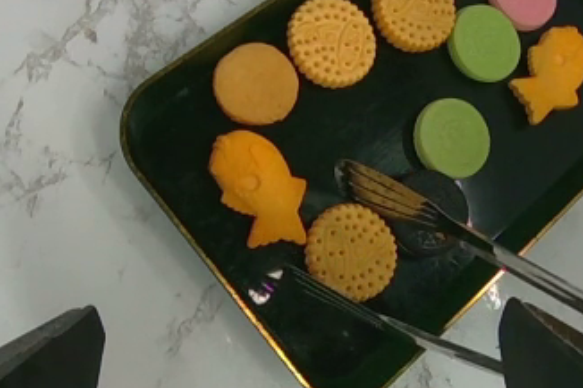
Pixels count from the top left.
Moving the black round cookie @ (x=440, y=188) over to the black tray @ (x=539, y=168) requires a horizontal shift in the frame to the right.
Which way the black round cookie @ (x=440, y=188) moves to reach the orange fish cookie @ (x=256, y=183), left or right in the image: left.
